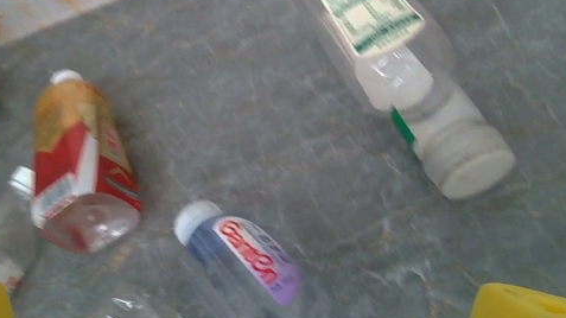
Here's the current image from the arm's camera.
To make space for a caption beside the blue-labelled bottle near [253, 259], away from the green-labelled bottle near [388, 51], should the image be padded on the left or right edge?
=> Left.
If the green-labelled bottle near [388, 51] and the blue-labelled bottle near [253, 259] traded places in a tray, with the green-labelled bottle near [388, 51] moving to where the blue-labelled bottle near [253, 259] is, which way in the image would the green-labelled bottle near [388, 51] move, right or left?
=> Left.
